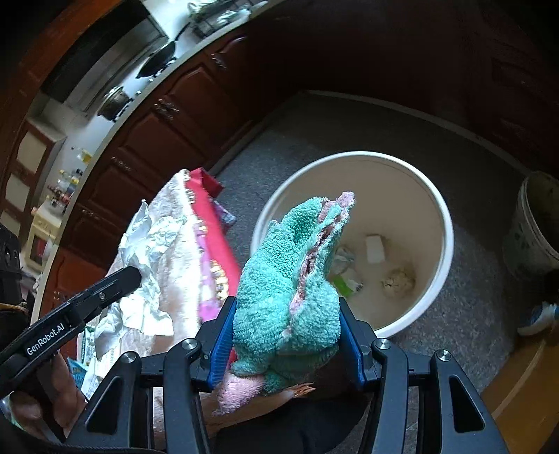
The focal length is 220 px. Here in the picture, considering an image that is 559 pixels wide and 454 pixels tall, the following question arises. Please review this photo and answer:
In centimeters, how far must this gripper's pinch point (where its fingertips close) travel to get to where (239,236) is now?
90.3

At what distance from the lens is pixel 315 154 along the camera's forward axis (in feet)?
3.268

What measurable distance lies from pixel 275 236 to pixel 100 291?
11.9 cm

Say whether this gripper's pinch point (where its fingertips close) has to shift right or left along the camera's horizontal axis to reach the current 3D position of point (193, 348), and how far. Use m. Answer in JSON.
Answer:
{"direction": "left", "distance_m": 0.035}

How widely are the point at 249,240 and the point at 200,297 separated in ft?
2.616

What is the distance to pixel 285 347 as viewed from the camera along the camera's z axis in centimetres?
8.7

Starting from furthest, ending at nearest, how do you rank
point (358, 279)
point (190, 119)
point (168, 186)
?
point (190, 119), point (358, 279), point (168, 186)

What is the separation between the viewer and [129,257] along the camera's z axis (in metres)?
0.133

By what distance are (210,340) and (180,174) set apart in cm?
41.8

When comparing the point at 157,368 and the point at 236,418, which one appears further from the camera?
the point at 236,418

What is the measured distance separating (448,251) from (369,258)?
26.2 centimetres

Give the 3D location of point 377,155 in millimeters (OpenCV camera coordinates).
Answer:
(139, -135, 270)

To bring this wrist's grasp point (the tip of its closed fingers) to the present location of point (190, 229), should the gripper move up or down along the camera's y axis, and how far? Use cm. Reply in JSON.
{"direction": "up", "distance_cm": 6.1}

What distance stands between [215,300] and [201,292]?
1.4cm

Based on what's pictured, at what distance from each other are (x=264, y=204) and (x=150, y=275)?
2.971 ft

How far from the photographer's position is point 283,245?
123 mm

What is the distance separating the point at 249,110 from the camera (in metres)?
1.208

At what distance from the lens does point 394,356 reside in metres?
0.064

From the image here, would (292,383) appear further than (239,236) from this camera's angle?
No

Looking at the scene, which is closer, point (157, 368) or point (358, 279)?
point (157, 368)

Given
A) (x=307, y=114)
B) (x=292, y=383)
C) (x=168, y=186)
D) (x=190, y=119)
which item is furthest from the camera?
(x=307, y=114)

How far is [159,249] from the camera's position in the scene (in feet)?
0.473

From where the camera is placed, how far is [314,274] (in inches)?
3.99

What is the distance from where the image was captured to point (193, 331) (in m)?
0.144

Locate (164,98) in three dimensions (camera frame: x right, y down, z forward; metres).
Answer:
(-0.669, -0.854, 0.866)

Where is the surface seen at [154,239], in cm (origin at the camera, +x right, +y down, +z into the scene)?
(-9.7, -0.7, 14.4)

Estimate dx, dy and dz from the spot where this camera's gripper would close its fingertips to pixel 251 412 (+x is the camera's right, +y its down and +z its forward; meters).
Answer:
(-0.026, 0.096, 0.008)
